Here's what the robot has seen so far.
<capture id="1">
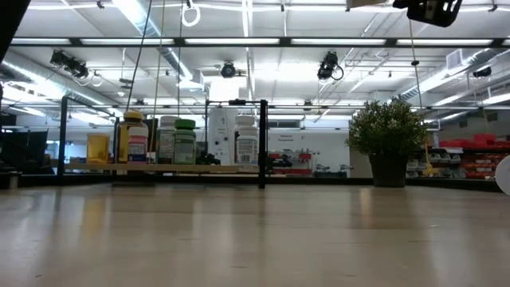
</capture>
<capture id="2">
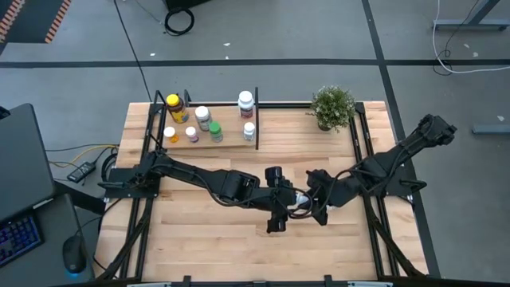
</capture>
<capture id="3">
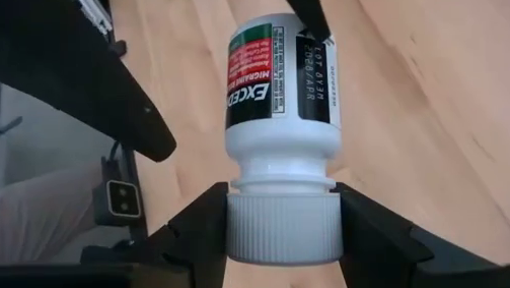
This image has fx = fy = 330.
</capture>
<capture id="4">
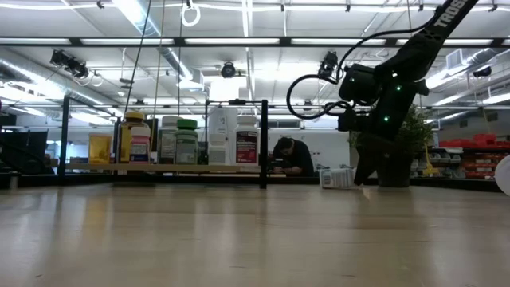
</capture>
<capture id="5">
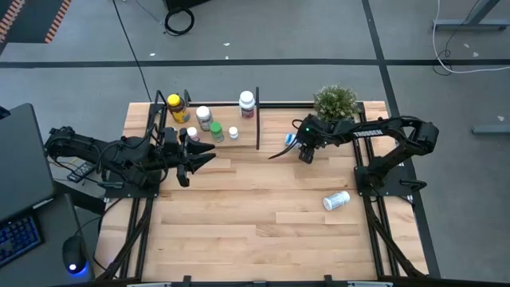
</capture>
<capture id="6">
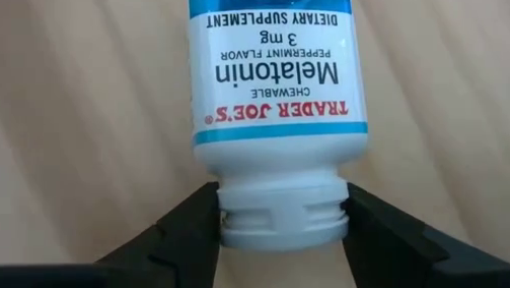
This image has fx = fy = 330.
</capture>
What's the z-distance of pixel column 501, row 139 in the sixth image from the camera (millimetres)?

Roughly 146 mm.

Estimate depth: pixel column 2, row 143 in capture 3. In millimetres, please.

Close to 2107 mm.

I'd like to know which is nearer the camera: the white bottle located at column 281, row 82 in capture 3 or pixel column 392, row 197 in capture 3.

the white bottle located at column 281, row 82 in capture 3

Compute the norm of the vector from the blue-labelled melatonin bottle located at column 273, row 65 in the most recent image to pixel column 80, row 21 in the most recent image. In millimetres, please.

About 91 mm.

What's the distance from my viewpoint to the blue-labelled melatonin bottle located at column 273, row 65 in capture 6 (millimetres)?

The depth is 81 mm.

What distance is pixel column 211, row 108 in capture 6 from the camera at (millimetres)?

That's 82 mm.

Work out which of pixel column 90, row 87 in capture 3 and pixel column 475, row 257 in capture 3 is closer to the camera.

I'd say pixel column 475, row 257 in capture 3.

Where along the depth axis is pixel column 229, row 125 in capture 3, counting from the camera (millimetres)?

Pixel column 229, row 125 in capture 3 sits about 95 mm away.

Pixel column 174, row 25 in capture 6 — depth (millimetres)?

About 132 mm.

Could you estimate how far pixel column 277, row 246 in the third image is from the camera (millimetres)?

Roughly 81 mm from the viewpoint.

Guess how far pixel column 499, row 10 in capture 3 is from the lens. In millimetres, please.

Somewhere near 296 mm.

